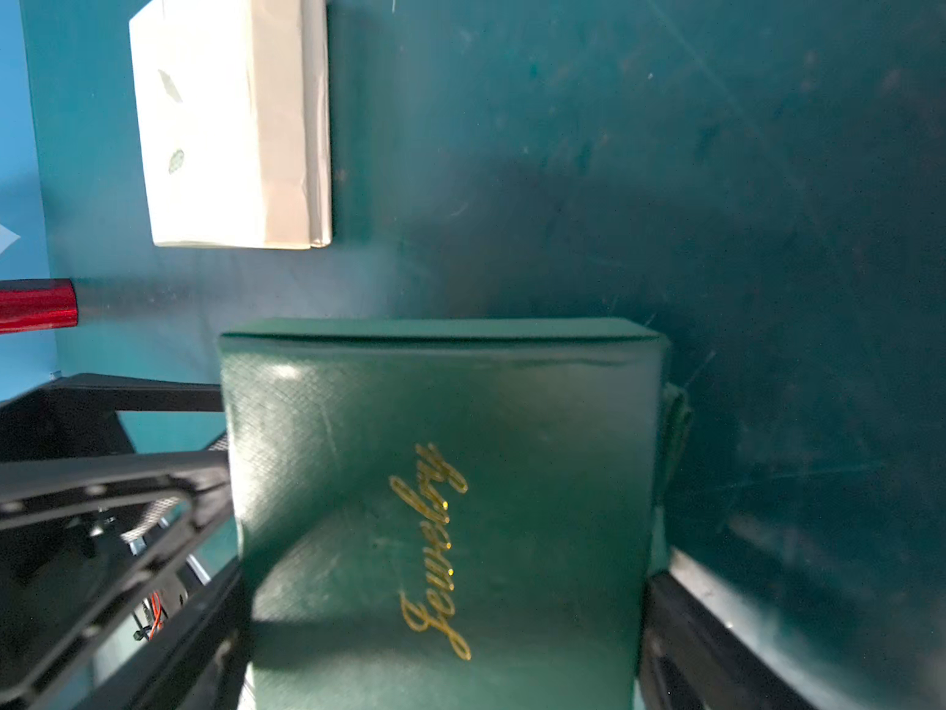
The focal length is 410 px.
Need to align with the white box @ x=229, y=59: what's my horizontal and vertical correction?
Left: 7.2 cm; up: 10.8 cm.

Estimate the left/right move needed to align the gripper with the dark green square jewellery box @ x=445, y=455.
Left: 0.2 cm.

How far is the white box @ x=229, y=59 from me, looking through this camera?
13.5 cm.

